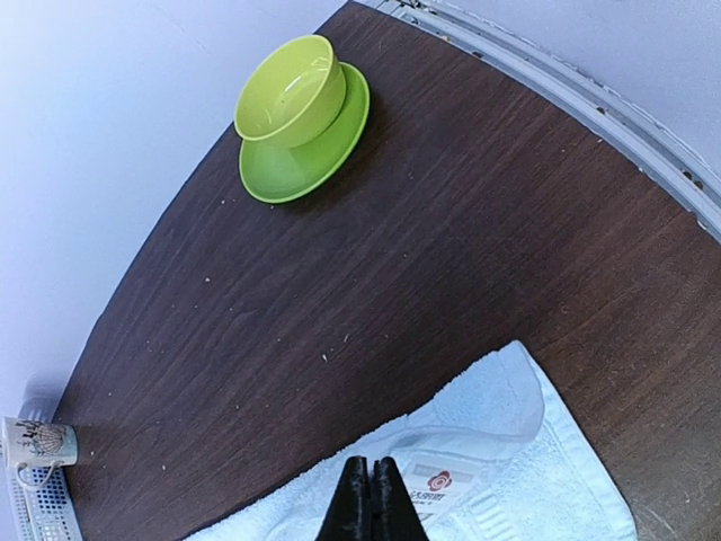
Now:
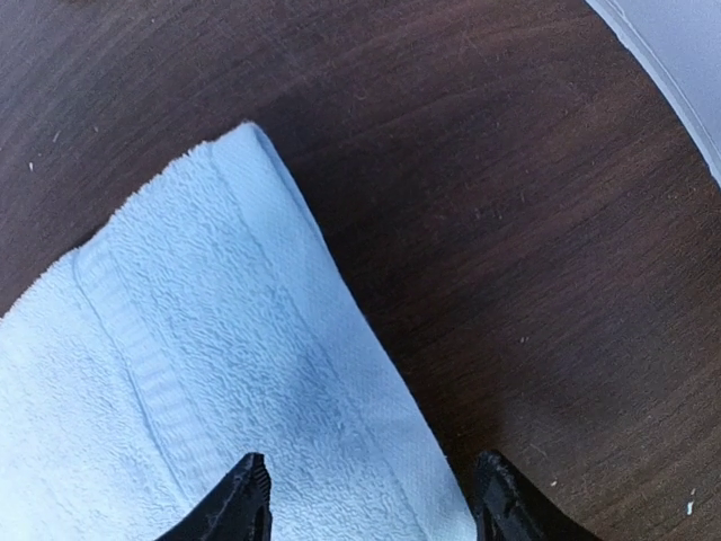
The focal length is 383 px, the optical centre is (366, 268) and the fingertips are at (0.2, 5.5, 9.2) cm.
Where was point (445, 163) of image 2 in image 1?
[614, 343]
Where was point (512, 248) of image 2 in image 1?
[651, 381]
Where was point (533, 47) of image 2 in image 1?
[650, 254]
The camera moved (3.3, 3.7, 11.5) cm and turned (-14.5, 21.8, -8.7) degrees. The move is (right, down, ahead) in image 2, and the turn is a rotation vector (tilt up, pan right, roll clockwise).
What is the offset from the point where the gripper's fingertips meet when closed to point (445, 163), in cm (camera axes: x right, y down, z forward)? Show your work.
Match in image 1: (614, 343)
Lens distortion: too large to triangulate
Depth by eye ≈ 11.1 cm
Right of the camera = (x - centre x) × depth / focal length = (445 - 366) × 11.1 / 383 = 2.3 cm
Down from the camera = (y - centre y) × depth / focal length = (163 - 268) × 11.1 / 383 = -3.0 cm
Offset = (right, down, depth) - fingertips = (2.3, -3.0, 11.1) - (0.2, 5.5, 9.2) = (2.1, -8.5, 1.9) cm
Would the fingertips close on that exact spot? no
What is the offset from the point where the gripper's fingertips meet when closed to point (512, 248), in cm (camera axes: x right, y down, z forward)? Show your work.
Match in image 1: (651, 381)
Lens distortion: too large to triangulate
Depth by eye ≈ 10.7 cm
Right of the camera ≈ 4.3 cm
Down from the camera ≈ -0.6 cm
Offset = (right, down, depth) - fingertips = (4.3, -0.6, 10.7) - (0.2, 5.5, 9.2) = (4.1, -6.1, 1.5) cm
Would the fingertips close on that exact spot? no
